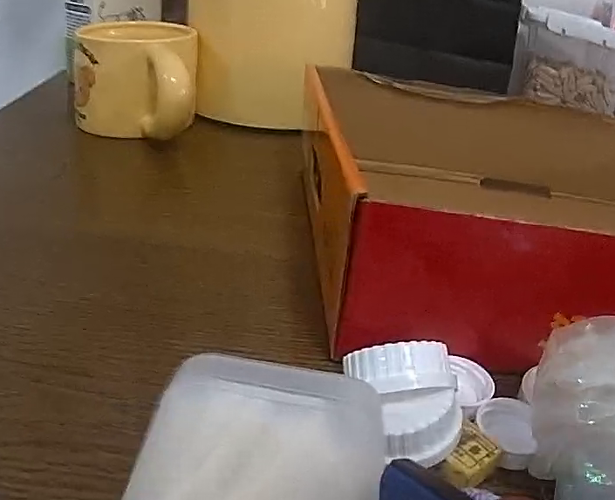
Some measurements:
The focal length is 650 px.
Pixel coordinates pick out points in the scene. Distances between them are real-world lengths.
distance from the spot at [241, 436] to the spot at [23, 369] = 114 millimetres
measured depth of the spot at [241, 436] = 164 millimetres
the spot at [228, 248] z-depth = 338 millimetres
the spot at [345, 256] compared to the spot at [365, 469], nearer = the spot at [365, 469]
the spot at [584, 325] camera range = 218 millimetres
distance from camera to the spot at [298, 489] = 154 millimetres
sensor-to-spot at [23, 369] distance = 231 millimetres
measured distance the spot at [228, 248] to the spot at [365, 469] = 188 millimetres
